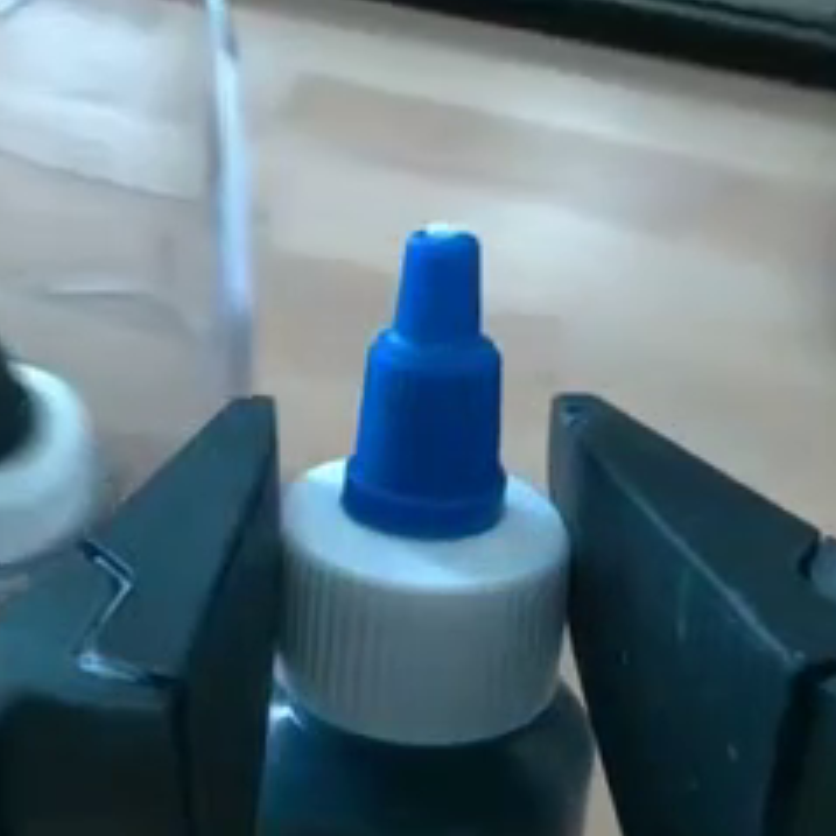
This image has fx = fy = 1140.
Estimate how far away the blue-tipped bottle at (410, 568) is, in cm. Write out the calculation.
Actual size ≈ 2.2 cm
Endpoints: (286, 559), (565, 581)
Size in the image = sqrt((565 - 286)^2 + (581 - 559)^2) = 280 px
Depth = focal length * actual size / size in the image = 1140 * 2.2 / 280 = 9.0 cm
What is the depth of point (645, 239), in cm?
34.7
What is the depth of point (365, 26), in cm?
42.7
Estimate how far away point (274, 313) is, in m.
0.323
